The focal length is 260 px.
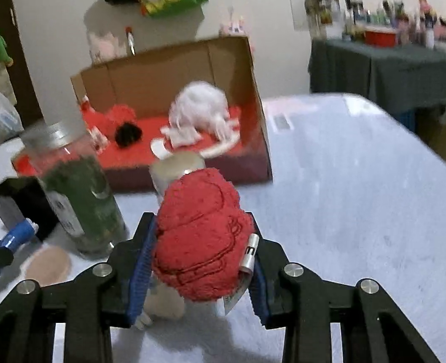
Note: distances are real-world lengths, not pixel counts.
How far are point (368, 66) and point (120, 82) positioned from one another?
0.74m

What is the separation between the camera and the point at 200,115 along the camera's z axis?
1.292ft

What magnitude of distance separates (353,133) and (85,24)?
1.55 m

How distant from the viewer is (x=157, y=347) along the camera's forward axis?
142mm

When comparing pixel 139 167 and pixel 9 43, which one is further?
pixel 9 43

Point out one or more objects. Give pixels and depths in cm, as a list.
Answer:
- red knitted plush (201, 234): 10.0 cm

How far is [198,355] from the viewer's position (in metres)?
0.14

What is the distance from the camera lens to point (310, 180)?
269 millimetres

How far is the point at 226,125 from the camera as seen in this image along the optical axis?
0.36 metres

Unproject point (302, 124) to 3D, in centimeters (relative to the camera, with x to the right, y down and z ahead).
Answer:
(12.5, -8.6, 38.5)

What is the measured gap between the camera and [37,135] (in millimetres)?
150

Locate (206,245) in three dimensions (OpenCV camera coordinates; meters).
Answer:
(-0.006, 0.024, 0.097)

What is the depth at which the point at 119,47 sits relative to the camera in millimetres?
1266

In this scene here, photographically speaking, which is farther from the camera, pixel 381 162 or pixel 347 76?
pixel 347 76

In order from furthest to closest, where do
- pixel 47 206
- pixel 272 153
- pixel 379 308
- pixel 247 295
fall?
pixel 272 153
pixel 47 206
pixel 247 295
pixel 379 308

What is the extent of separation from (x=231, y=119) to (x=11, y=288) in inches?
16.05

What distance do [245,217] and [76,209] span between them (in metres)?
0.14

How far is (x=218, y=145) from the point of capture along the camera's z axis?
0.36m
